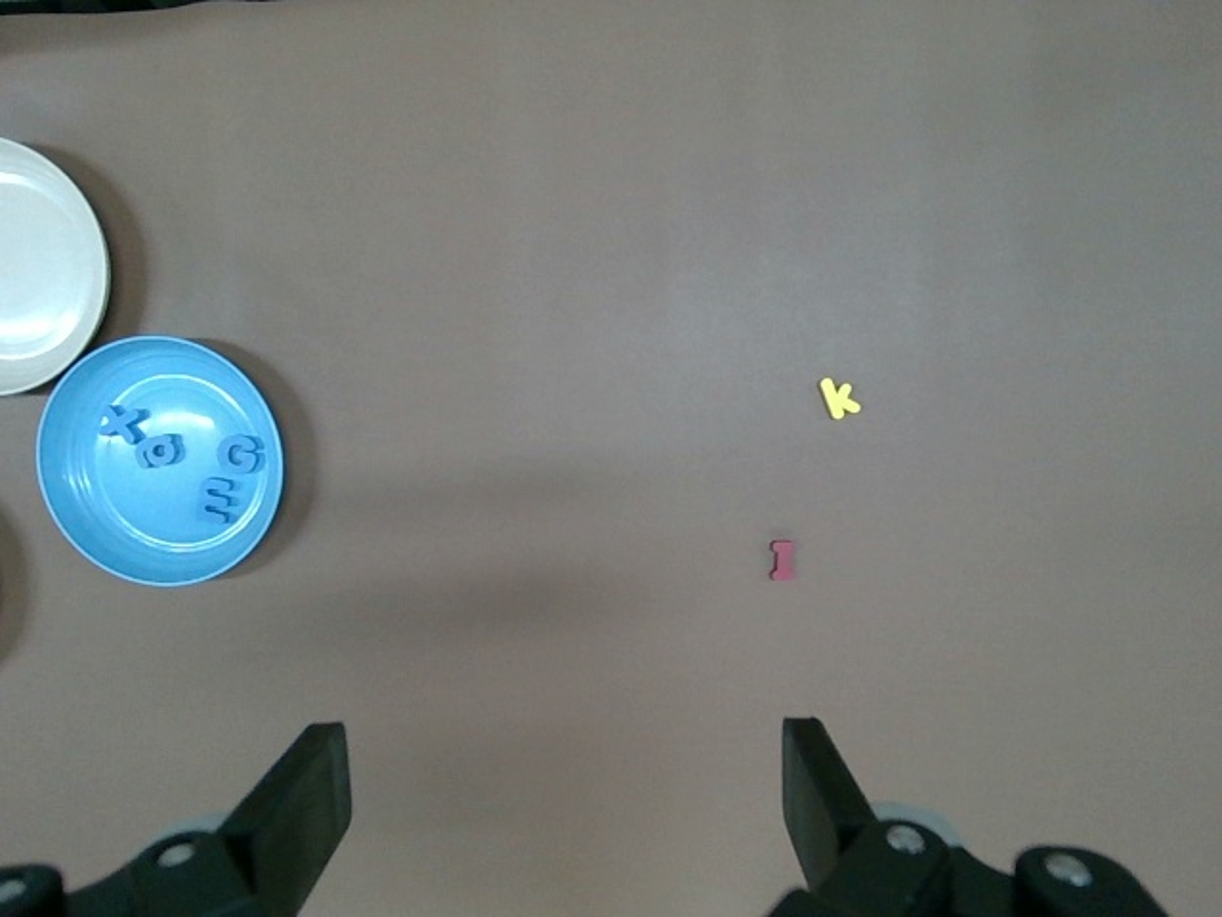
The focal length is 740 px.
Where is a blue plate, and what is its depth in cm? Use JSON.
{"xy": [159, 440], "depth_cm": 59.3}
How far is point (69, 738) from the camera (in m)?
0.63
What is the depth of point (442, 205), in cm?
57.7
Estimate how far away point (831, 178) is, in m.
0.56
